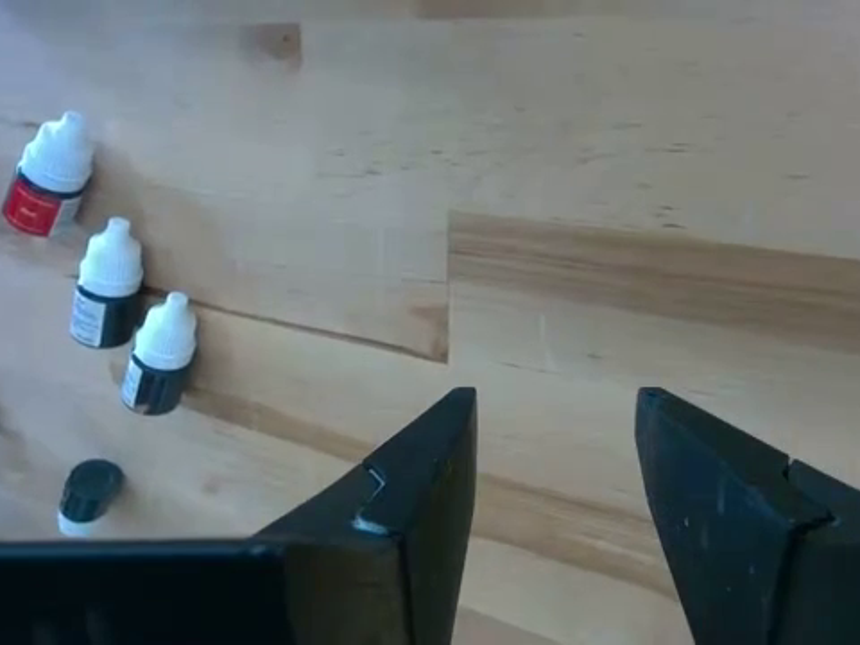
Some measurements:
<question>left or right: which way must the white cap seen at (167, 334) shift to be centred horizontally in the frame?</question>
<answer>right</answer>
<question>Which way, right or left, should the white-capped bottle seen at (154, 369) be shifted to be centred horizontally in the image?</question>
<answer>right</answer>
